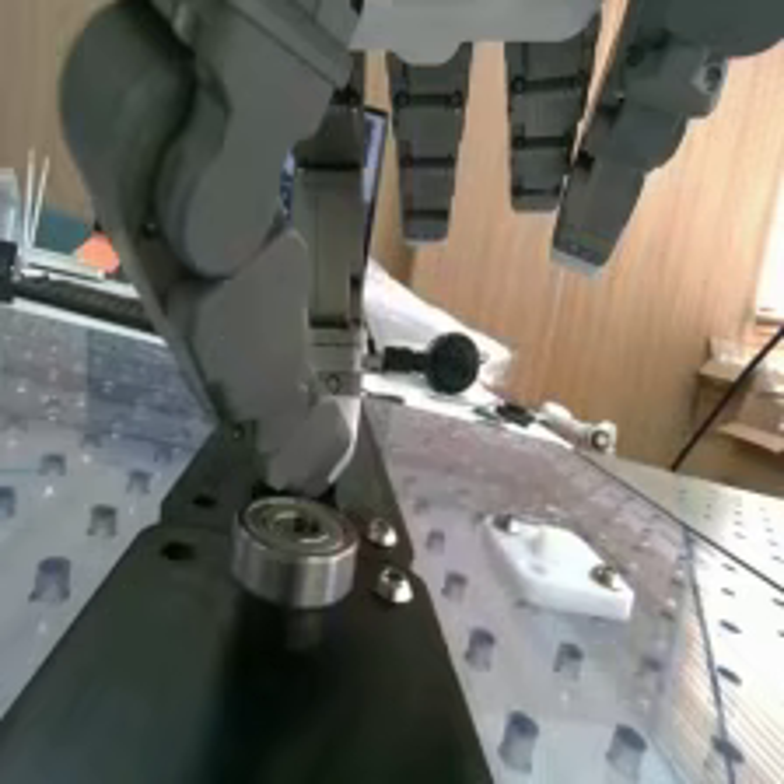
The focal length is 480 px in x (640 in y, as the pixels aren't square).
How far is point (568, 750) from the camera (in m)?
0.095
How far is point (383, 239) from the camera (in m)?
2.746
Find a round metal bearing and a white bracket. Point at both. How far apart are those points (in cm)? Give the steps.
Round metal bearing: at (295, 558), depth ~ 8.3 cm
White bracket: at (565, 572), depth ~ 15.2 cm
Gap in the image plane ~ 7.4 cm
Depth gap = 15.2 - 8.3 = 6.9 cm
Total distance = sqrt(gap in the image plane**2 + depth gap**2) = sqrt(7.4**2 + 6.9**2) = 10.1 cm
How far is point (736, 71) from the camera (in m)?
2.900
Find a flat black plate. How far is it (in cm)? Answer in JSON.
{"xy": [229, 701], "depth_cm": 7.3}
